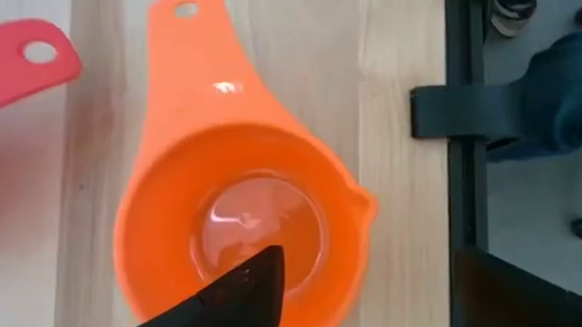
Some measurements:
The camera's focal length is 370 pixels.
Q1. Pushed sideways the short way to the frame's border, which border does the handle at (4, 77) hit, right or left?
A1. Left.

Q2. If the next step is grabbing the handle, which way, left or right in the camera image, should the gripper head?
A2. Left.

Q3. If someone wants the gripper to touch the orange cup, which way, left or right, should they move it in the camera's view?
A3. Left.

